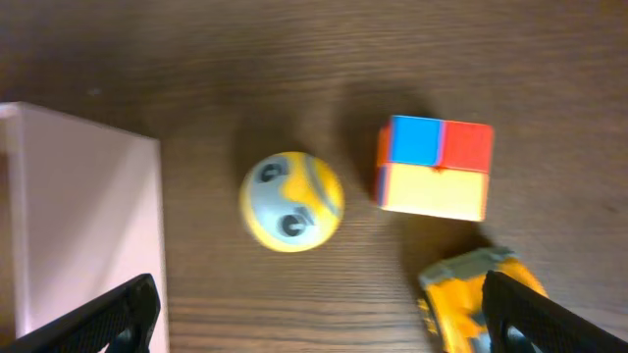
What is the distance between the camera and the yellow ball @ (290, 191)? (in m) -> 0.163 m, roughly.
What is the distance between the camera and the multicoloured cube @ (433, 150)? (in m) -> 0.164 m, roughly.
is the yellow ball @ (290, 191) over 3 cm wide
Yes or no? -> yes
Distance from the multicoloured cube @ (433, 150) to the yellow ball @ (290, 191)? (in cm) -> I get 7.6 cm.
